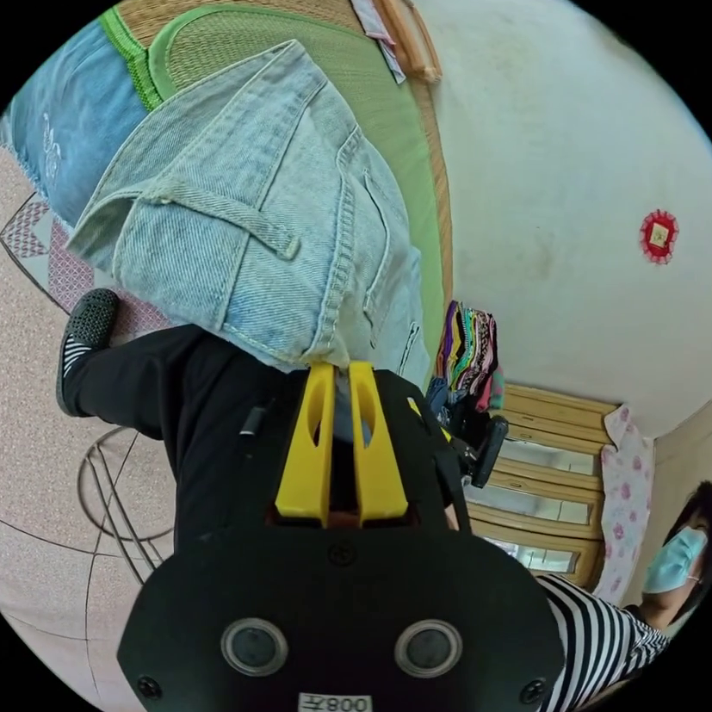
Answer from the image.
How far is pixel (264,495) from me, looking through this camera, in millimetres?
60 mm.
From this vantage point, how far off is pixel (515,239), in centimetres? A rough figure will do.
99 cm.
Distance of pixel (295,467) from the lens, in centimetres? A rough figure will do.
7 cm.
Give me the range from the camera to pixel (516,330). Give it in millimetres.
1481 mm.
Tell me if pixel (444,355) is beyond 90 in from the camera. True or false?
False.
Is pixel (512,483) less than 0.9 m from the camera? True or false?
False.
